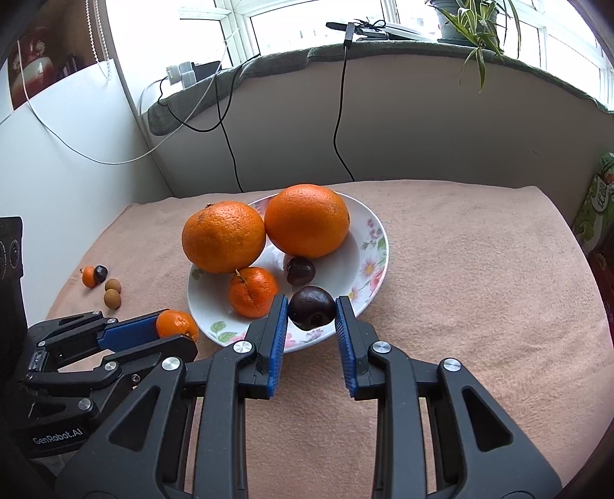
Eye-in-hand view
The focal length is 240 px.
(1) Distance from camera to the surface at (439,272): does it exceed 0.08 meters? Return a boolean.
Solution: True
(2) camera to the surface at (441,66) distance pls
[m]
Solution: 0.254
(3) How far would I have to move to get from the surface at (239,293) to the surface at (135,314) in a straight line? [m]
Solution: 0.166
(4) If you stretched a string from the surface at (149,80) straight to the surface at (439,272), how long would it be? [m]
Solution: 0.757
